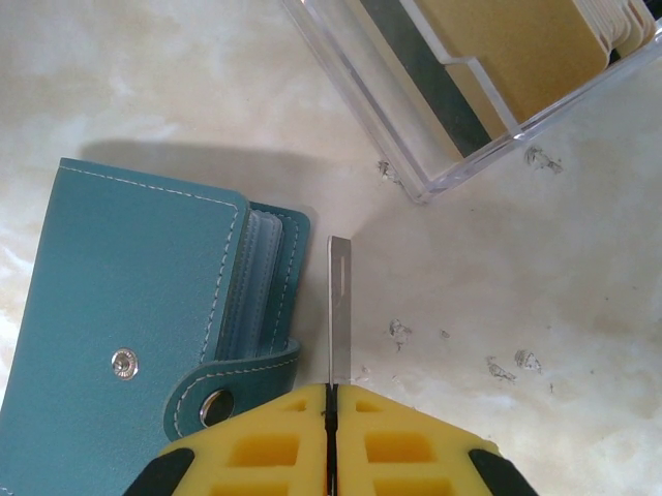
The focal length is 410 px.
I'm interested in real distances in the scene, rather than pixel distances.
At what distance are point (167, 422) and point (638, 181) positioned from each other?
168 mm

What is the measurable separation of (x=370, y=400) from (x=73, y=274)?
94mm

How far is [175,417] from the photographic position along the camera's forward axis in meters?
0.093

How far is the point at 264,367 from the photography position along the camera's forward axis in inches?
4.37

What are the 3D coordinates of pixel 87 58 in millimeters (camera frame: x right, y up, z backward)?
(-83, 66, -137)

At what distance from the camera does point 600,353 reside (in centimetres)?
14.3

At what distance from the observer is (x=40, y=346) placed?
12.0 cm

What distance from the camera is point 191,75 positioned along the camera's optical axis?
13.8 cm

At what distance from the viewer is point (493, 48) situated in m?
0.101

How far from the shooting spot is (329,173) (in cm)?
14.0

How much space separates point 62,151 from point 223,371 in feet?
0.325

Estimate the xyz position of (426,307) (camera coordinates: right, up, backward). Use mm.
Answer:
(33, -19, -142)

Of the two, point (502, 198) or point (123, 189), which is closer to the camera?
point (123, 189)

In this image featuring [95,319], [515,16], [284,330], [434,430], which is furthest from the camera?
[284,330]

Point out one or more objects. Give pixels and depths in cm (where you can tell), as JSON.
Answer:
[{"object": "thin card", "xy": [338, 310], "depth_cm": 13.9}, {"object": "clear tray", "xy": [357, 103]}]

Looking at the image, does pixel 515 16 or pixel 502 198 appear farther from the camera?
pixel 502 198

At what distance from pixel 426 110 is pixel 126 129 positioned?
101 mm

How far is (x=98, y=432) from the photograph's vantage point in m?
0.111
